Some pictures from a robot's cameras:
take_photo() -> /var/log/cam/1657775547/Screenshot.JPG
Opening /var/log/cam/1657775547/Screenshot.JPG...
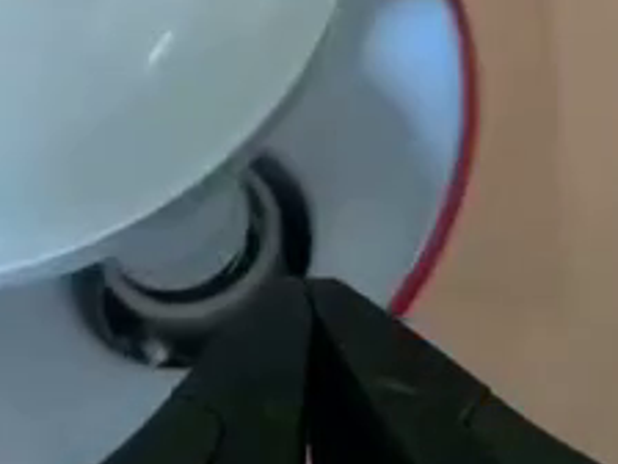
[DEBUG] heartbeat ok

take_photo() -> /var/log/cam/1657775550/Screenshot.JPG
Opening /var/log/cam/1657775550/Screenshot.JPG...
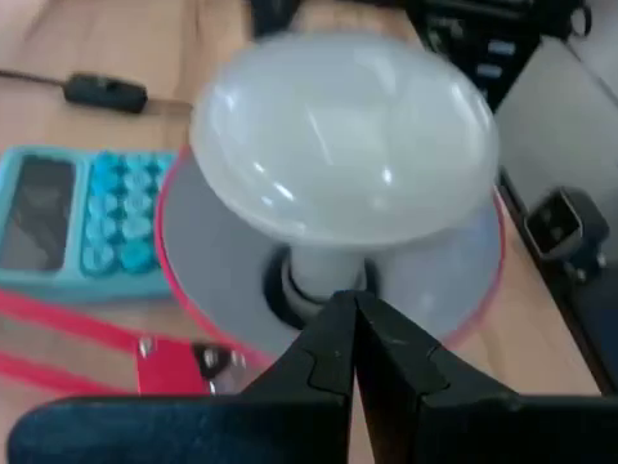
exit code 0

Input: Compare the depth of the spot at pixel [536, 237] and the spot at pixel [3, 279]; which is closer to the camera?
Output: the spot at pixel [3, 279]
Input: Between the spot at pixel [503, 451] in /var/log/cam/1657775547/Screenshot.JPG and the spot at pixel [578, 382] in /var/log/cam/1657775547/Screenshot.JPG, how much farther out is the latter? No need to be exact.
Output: 20 cm
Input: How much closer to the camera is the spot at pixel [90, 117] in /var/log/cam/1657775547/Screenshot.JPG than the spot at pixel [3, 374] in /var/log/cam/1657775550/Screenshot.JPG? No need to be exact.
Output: 11 cm
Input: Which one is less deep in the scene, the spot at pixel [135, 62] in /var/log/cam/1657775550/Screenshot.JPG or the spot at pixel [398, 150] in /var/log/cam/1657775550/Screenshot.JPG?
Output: the spot at pixel [398, 150] in /var/log/cam/1657775550/Screenshot.JPG
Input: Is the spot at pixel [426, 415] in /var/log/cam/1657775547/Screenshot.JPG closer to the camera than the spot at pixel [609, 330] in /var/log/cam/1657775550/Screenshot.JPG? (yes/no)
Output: yes
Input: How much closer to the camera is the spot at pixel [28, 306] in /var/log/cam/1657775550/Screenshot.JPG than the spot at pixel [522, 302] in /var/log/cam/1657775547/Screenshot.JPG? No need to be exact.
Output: 6 cm
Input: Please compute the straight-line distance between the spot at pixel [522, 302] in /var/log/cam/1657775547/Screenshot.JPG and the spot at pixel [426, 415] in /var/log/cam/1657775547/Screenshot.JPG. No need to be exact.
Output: 21 cm
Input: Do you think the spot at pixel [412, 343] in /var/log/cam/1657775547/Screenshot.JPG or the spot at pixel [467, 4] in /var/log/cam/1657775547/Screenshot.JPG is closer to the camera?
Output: the spot at pixel [412, 343] in /var/log/cam/1657775547/Screenshot.JPG
